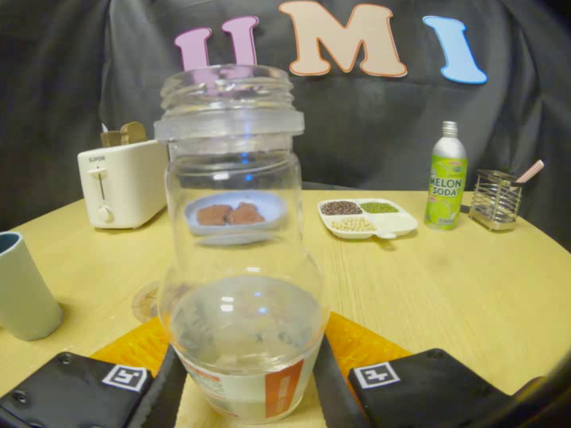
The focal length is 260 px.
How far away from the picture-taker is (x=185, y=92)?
64mm

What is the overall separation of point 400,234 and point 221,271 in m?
0.352

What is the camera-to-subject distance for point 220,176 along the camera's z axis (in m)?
0.070

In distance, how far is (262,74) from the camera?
0.066 m

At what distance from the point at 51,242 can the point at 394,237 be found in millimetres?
613

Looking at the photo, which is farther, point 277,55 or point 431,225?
point 277,55

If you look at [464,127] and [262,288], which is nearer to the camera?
[262,288]

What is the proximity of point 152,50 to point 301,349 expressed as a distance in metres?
1.123

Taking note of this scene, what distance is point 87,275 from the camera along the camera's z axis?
27.5cm

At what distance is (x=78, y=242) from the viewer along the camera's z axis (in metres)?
0.367

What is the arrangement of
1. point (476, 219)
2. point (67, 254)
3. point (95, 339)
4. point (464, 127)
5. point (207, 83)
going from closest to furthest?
1. point (207, 83)
2. point (95, 339)
3. point (67, 254)
4. point (476, 219)
5. point (464, 127)

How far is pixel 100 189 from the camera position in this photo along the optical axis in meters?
0.399

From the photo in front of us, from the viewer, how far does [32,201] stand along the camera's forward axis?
0.577 metres

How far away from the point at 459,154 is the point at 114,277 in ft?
1.775

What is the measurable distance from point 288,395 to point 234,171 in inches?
4.44

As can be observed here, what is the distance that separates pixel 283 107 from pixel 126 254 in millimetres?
377

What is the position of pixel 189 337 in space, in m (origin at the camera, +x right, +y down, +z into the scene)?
(-0.031, 0.049, 0.076)

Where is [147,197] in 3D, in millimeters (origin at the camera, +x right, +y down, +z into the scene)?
(-273, -36, 468)

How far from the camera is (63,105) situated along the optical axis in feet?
2.087

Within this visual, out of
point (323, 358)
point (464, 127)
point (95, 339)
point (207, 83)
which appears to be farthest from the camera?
point (464, 127)

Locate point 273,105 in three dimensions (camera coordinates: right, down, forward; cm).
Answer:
(-0.3, -3.7, 7.1)

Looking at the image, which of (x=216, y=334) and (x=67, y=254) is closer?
(x=216, y=334)

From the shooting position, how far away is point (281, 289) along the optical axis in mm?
82
